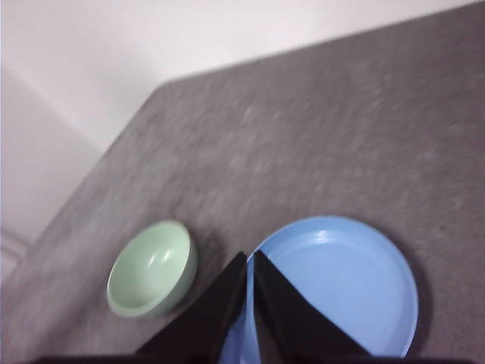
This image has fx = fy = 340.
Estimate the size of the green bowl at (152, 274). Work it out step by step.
Real span ~ 13.7 cm
Opposite edges: (113, 311), (189, 236)
Apparent span = sqrt((189 - 113)**2 + (311 - 236)**2) = 107 px
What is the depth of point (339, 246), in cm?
40.2
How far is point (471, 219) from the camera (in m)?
0.36
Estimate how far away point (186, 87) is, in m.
0.95
